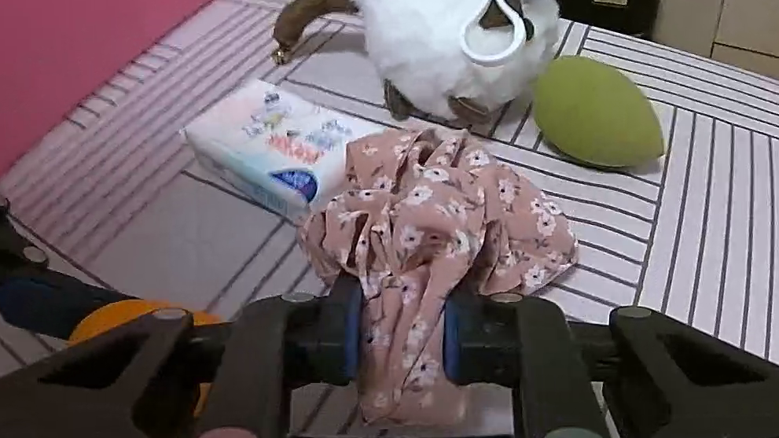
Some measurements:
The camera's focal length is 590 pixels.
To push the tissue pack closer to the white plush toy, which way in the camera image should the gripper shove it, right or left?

right

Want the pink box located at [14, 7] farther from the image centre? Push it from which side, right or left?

right

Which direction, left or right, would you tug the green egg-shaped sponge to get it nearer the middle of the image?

left

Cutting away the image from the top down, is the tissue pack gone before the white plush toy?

no

